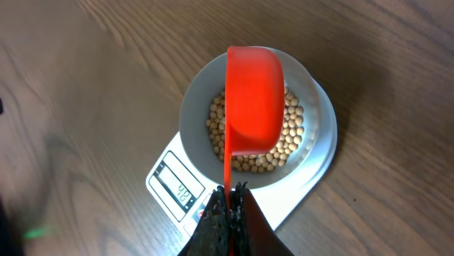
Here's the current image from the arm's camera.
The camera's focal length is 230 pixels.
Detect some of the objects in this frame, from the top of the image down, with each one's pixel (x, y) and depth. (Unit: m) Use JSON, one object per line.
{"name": "gray bowl", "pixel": [206, 85], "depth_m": 0.222}
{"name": "white digital kitchen scale", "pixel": [182, 191], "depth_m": 0.269}

